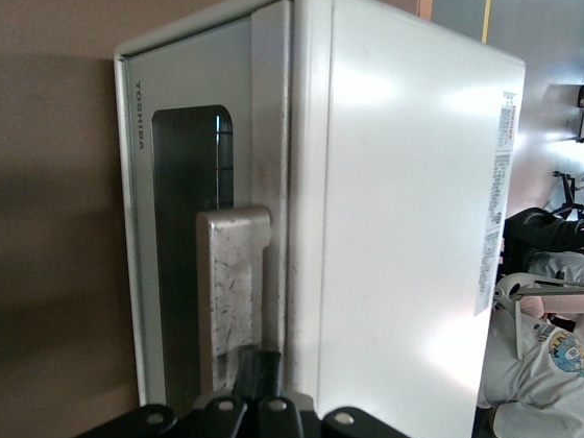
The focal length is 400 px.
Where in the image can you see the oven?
[413,218]

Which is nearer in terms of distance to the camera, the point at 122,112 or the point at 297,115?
the point at 297,115

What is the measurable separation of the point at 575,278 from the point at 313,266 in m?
2.219

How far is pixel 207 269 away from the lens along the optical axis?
0.145 meters

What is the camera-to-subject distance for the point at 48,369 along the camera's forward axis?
28.8 centimetres

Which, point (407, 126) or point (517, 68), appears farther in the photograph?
point (517, 68)

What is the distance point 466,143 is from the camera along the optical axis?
0.724 ft

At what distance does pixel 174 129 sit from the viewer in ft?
0.731

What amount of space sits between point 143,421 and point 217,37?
0.147 m

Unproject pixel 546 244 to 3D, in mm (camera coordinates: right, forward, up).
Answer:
(1404, 2191, -141)

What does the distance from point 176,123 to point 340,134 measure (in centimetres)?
10.9

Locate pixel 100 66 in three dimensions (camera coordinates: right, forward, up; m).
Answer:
(-0.133, 0.280, 0.106)

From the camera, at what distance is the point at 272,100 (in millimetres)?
146

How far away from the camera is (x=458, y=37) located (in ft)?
0.647

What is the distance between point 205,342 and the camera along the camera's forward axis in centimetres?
15.2

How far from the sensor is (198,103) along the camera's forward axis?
191 millimetres

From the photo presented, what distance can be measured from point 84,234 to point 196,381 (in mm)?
136

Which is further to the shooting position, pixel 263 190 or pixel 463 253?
pixel 463 253
